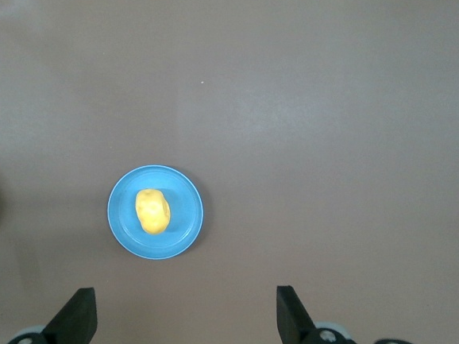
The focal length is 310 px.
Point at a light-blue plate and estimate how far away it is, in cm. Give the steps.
Pixel: (181, 194)
Edges: (107, 212), (202, 212)
Span in pixels = 202 - 107 = 95 px
True span ≈ 19.9 cm
Depth = focal length · true span / span in pixels = 310 · 19.9 / 95 = 64.9 cm
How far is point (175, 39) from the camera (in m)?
0.612
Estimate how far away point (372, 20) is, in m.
0.595
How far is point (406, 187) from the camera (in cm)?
62.9
